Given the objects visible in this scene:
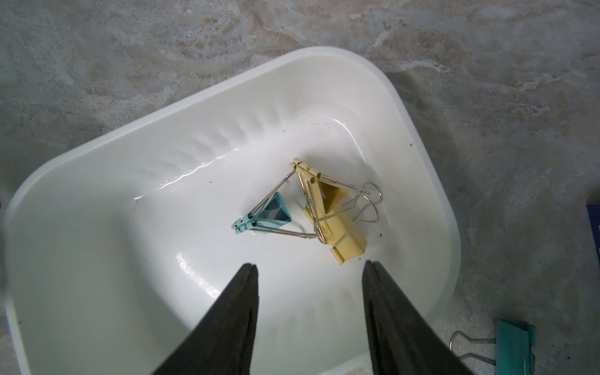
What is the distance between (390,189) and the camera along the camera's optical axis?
0.167 metres

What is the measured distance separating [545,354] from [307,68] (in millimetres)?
259

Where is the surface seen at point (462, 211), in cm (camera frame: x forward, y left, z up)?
(17.8, -13.4, -1.8)

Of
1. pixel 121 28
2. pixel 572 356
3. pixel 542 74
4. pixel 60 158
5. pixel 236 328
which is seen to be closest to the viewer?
pixel 236 328

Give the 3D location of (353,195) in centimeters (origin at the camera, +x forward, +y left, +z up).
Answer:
(18.2, -4.5, -0.6)

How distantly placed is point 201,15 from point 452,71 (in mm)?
242

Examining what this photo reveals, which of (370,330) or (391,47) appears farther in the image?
(391,47)

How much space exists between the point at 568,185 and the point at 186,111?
301 millimetres

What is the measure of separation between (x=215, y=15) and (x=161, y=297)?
0.241 metres

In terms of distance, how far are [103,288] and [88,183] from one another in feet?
0.251

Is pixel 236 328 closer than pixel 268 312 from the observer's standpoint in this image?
Yes

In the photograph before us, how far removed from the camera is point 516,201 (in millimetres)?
177

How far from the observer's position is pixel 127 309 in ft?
0.589

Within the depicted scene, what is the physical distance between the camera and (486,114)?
188 mm

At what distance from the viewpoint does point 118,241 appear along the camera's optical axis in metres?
0.188

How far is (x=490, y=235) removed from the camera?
0.175m

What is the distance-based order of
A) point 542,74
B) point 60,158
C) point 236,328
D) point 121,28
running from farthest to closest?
1. point 121,28
2. point 542,74
3. point 60,158
4. point 236,328

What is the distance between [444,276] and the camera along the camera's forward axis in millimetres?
119

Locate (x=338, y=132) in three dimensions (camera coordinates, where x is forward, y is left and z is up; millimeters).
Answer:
(186, -33, 44)

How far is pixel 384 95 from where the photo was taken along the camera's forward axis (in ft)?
0.429

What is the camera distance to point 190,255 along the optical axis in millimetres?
185

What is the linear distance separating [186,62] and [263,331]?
0.750 ft

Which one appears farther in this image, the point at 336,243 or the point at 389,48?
the point at 389,48
